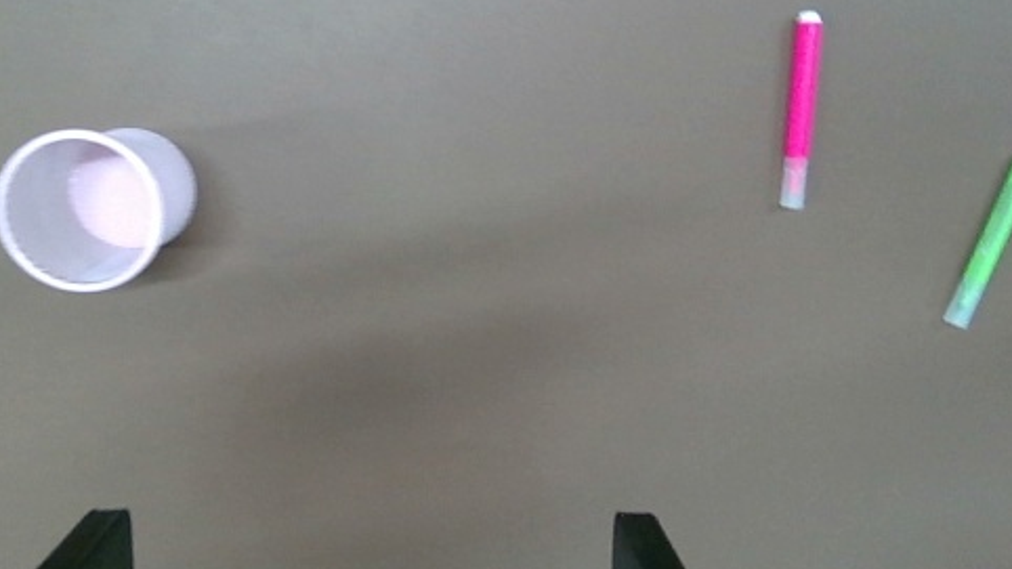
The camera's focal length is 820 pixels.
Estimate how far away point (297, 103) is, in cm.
53.4
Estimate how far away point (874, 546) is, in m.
0.626
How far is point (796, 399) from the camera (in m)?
0.598
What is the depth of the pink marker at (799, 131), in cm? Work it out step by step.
Physical size ≈ 13.5 cm
Endpoints: (793, 209), (810, 10)
Size in the image = √((810 − 793)² + (209 − 10)²) = 200 px
Depth = focal length × physical size ÷ size in the image = 820 × 13.5 ÷ 200 = 55.4 cm
